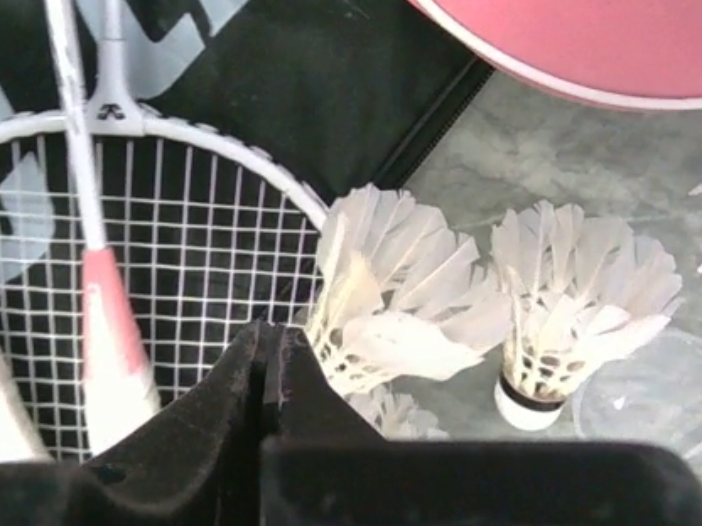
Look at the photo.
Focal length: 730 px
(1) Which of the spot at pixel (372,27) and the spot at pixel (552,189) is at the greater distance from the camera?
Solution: The spot at pixel (552,189)
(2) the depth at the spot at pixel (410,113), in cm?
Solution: 25.2 centimeters
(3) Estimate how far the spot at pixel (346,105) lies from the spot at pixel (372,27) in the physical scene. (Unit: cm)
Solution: 2.7 centimeters
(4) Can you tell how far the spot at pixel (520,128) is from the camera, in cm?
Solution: 26.7 centimeters
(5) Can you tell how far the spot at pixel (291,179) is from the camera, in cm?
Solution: 24.8 centimeters
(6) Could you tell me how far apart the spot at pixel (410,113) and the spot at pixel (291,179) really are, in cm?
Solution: 4.7 centimeters
